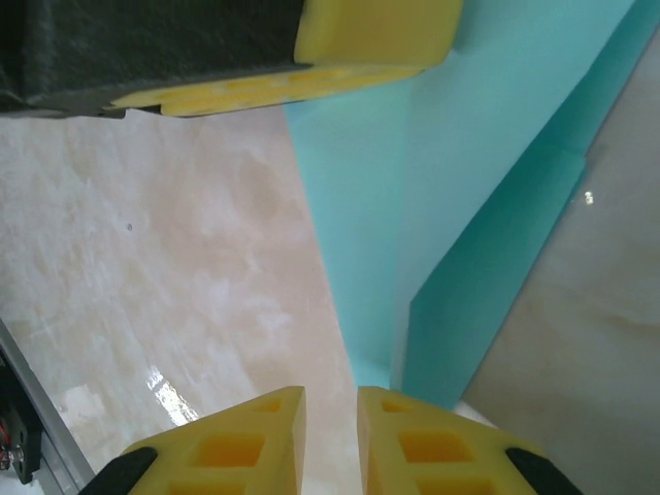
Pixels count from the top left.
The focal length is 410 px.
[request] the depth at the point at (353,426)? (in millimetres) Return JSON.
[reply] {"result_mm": 120}
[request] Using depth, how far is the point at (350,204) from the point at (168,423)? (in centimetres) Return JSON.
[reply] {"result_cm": 14.4}
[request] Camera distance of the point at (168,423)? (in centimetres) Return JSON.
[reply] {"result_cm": 18.7}
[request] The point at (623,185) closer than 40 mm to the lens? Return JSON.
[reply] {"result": false}
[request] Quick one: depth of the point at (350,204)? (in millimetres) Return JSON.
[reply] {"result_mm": 110}
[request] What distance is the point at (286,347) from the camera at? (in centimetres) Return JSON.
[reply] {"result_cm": 13.3}
